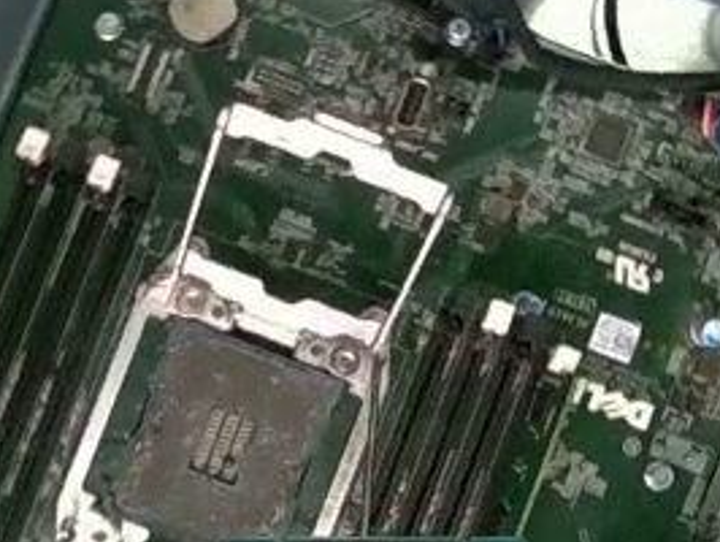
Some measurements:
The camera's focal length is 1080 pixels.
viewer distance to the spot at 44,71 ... 30 cm.
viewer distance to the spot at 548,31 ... 33 cm.
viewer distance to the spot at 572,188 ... 31 cm.
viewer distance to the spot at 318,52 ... 31 cm.
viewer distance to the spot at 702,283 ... 32 cm.
